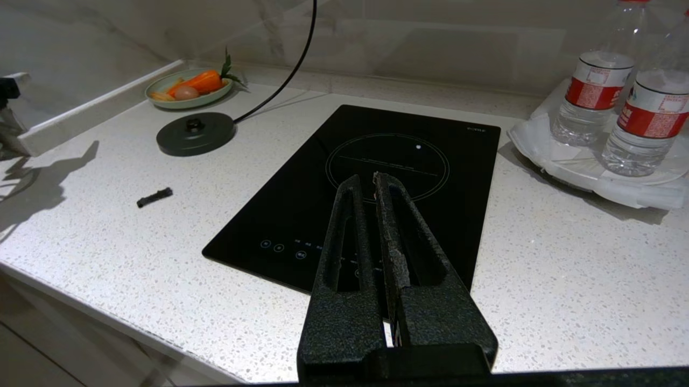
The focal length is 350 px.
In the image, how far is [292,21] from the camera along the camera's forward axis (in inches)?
28.37

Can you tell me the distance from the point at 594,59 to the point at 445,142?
0.224 metres

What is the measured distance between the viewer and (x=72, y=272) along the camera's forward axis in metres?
0.419

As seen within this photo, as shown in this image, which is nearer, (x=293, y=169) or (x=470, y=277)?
(x=470, y=277)

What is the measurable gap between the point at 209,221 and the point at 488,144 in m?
0.447

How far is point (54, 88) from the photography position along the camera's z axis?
0.646 m

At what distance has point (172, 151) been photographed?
60.4 centimetres

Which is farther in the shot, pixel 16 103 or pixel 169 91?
pixel 169 91

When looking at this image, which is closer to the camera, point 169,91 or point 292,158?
point 292,158

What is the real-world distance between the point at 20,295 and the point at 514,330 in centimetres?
66.9

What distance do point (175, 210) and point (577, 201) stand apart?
1.819 ft

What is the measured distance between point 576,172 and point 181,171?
23.10 inches

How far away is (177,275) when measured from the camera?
1.333 ft

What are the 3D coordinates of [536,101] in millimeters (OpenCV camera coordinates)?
(343, -172, 613)

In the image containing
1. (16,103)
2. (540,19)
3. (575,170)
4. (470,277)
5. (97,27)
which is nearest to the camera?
(470,277)

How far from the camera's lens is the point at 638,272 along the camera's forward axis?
0.370 metres

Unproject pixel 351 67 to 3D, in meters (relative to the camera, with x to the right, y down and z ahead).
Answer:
(0.015, -0.275, 0.734)

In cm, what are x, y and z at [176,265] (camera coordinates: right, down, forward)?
(-20.3, 8.2, 41.8)

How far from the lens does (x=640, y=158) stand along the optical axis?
17.01 inches

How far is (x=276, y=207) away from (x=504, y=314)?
0.305 m

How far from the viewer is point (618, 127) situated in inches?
17.26

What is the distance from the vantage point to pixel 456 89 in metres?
0.661

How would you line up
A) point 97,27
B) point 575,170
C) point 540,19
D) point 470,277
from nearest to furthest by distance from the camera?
point 470,277, point 575,170, point 540,19, point 97,27
